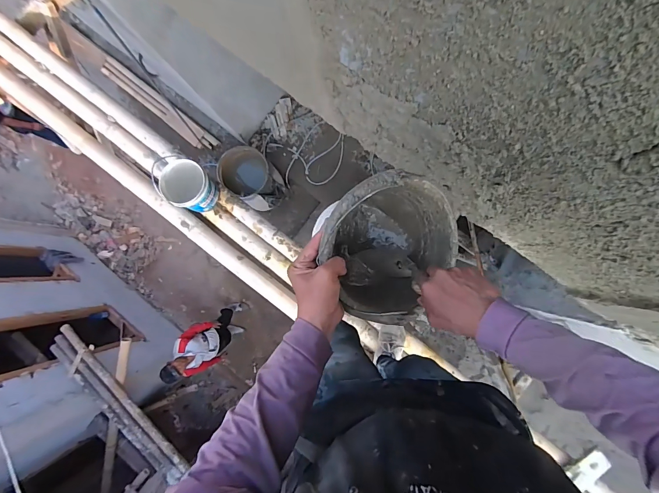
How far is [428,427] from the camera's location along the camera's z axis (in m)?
0.361

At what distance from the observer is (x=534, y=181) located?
584mm

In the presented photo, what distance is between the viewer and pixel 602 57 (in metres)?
0.316

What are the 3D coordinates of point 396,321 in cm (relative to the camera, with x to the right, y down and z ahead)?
(10.7, 11.9, 53.4)

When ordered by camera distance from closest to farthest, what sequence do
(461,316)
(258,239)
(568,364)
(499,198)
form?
1. (568,364)
2. (461,316)
3. (499,198)
4. (258,239)

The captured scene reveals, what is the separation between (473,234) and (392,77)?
1.548m

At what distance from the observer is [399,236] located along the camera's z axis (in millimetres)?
658

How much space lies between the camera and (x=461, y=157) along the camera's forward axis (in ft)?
2.189

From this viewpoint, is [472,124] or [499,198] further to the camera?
[499,198]

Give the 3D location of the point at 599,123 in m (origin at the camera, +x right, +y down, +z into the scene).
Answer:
(0.308, -0.140, 0.383)

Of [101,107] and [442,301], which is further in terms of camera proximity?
[101,107]

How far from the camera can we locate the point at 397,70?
22.30 inches

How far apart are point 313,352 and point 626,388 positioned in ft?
1.041

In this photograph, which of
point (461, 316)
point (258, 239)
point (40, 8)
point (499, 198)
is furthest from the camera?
point (40, 8)

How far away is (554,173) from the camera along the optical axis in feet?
1.728

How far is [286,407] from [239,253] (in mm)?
1173

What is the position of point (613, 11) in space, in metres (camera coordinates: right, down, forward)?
(0.234, -0.194, 0.277)

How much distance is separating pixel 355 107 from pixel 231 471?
0.716m

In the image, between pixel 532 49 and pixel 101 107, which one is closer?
pixel 532 49

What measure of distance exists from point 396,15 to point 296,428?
0.549 metres

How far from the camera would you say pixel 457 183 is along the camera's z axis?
0.787 m

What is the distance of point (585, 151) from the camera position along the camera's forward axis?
43.8 cm

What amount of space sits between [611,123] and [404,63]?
298mm
